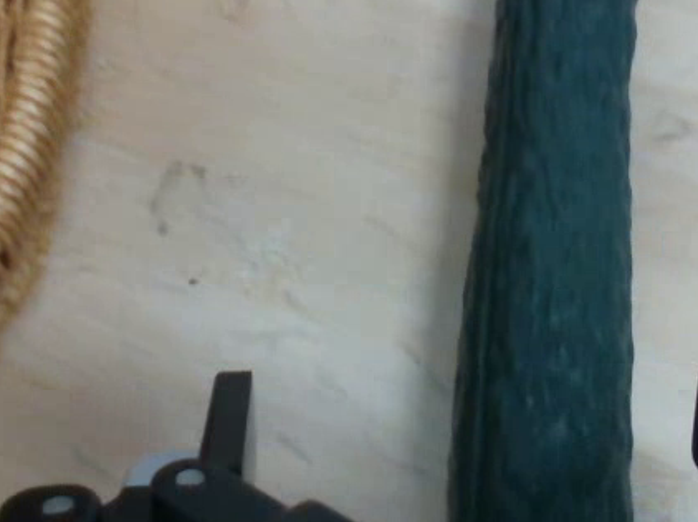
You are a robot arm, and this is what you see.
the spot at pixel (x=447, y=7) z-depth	28.4 cm
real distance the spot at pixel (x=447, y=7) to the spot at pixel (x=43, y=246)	12.9 cm
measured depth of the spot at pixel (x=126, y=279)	26.0 cm
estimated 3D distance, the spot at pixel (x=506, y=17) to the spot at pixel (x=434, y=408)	10.1 cm
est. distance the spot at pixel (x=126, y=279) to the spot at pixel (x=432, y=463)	9.2 cm
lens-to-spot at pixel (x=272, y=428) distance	24.5 cm
